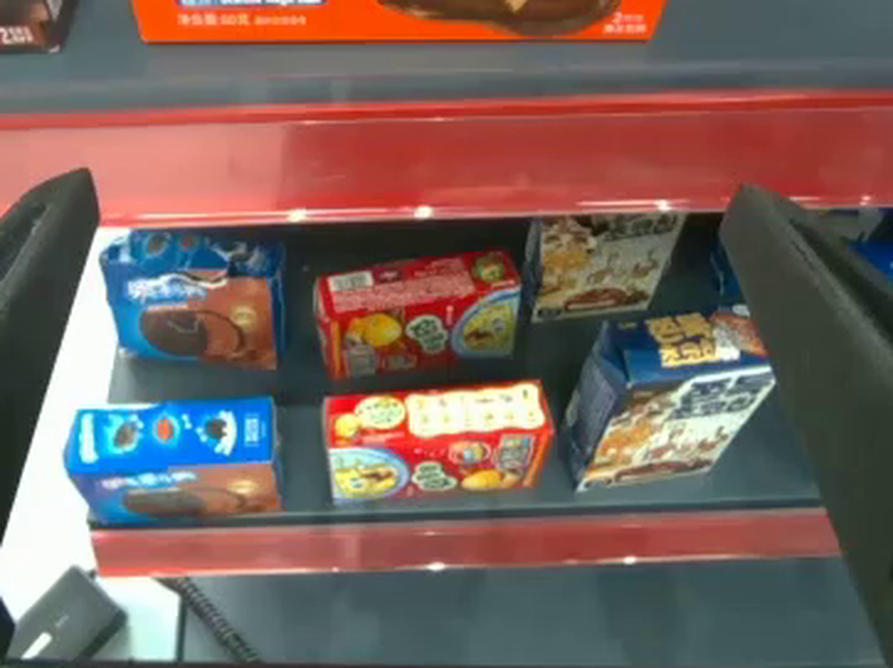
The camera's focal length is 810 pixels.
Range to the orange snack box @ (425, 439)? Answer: Approx. 16.9 inches
